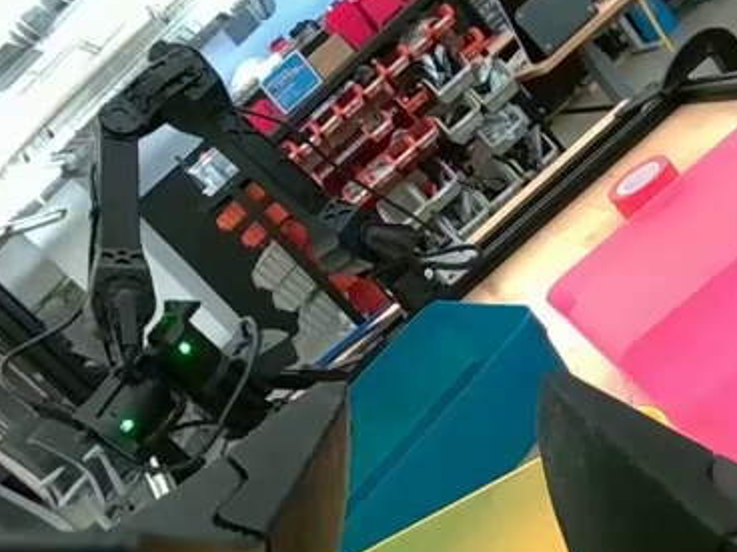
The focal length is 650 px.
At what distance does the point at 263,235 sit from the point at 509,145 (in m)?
1.126

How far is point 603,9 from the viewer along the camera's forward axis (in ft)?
7.723

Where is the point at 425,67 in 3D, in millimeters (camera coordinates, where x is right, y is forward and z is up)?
(207, 2368, 758)

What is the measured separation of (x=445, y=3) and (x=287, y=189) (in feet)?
6.570

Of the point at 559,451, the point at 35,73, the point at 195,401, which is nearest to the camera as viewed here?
the point at 559,451

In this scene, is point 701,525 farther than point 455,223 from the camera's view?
No

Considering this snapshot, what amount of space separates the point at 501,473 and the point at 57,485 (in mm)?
3874

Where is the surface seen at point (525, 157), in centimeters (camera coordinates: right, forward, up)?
(59.9, 247.4, 45.2)

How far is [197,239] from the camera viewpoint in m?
3.609

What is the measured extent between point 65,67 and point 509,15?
2.988 m

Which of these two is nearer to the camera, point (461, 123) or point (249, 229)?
point (461, 123)

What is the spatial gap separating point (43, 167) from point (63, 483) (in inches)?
80.03

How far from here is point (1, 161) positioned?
4160 mm

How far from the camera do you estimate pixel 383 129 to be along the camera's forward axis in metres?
2.456

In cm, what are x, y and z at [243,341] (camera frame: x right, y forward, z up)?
(-13.0, 67.8, -6.8)

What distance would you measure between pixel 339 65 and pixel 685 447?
2453 mm

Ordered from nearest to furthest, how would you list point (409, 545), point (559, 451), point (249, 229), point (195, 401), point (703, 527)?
point (703, 527) < point (559, 451) < point (409, 545) < point (195, 401) < point (249, 229)

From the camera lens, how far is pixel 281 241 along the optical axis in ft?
9.268

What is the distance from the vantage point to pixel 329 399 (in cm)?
9.2

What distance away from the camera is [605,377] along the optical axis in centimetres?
43.4

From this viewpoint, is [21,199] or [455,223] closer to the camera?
[455,223]

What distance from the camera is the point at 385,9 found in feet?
7.817

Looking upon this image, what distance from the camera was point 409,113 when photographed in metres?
2.423
